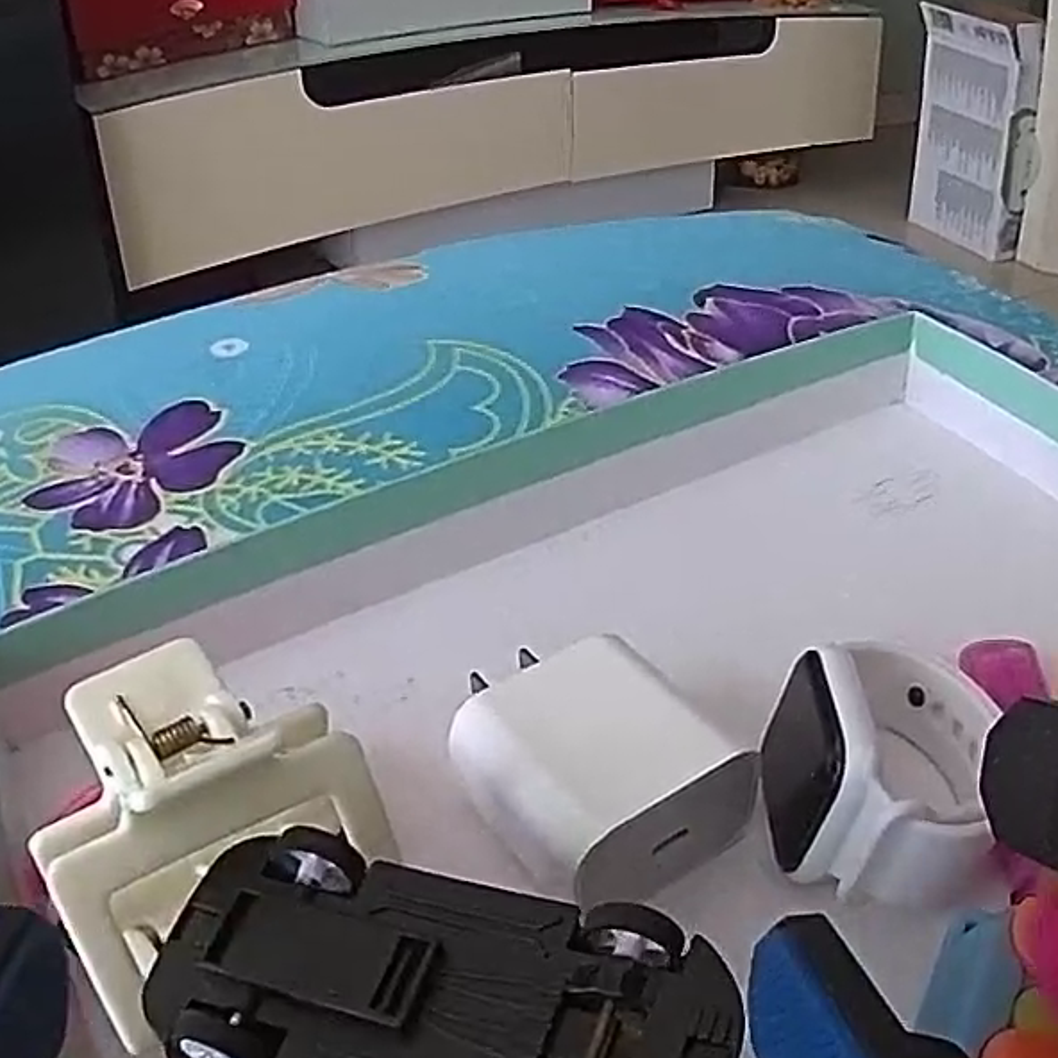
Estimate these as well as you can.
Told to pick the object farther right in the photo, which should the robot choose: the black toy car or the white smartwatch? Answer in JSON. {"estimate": "the white smartwatch"}
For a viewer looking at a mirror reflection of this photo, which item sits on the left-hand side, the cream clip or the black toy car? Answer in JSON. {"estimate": "the black toy car"}
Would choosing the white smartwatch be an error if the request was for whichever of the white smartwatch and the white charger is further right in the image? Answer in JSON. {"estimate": "no"}
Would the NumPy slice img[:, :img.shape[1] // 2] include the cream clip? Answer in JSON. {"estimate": "yes"}
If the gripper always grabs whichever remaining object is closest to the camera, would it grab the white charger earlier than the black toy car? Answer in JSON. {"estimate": "no"}
